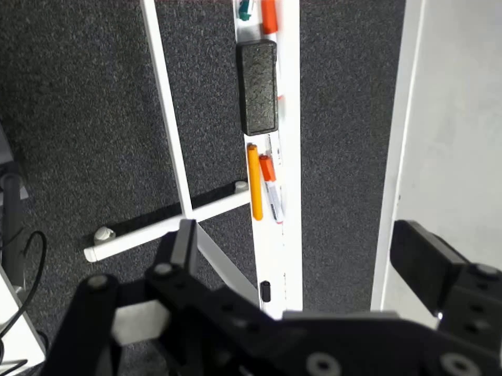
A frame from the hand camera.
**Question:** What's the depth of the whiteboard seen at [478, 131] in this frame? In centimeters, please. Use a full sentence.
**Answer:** From the lens, the whiteboard seen at [478, 131] is about 30.7 centimeters away.

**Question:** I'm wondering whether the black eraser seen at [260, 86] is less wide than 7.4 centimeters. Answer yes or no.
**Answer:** Yes

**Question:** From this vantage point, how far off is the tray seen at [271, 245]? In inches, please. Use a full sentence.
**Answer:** Looking through the camera, the tray seen at [271, 245] is about 26.5 inches away.

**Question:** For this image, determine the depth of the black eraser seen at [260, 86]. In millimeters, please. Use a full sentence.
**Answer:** The distance between the lens and the black eraser seen at [260, 86] is 489 millimeters.

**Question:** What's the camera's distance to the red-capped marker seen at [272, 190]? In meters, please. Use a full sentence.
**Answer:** The red-capped marker seen at [272, 190] lies at roughly 0.607 meters from the camera.

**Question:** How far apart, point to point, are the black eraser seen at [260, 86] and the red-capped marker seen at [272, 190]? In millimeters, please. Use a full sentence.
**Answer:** distance from the black eraser seen at [260, 86] to the red-capped marker seen at [272, 190] is roughly 188 millimeters

